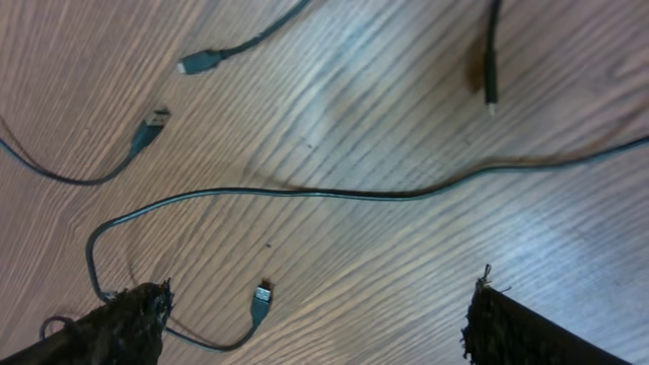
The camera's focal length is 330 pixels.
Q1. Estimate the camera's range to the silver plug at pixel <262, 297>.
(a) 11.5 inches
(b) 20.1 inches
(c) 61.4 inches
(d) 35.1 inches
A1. (a) 11.5 inches

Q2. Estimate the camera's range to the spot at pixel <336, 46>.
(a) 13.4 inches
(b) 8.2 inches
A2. (b) 8.2 inches

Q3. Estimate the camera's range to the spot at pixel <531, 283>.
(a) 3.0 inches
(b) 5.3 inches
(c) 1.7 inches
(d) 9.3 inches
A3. (d) 9.3 inches

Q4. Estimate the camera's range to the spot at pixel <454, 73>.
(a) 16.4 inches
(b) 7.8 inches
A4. (b) 7.8 inches

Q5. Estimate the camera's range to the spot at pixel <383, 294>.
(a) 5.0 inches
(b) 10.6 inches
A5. (b) 10.6 inches

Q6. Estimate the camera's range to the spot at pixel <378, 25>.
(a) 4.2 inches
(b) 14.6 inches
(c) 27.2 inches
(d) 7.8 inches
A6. (d) 7.8 inches

